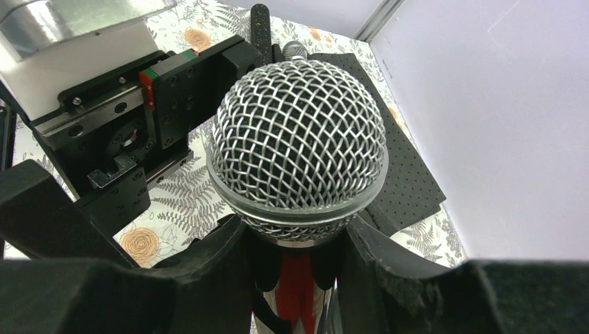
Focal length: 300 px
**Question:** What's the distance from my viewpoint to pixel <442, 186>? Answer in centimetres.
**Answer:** 67.7 cm.

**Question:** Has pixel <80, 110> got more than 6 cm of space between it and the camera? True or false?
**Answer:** True.

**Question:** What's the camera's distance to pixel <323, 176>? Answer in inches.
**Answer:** 3.1 in.

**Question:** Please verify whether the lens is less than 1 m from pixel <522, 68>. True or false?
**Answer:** True.

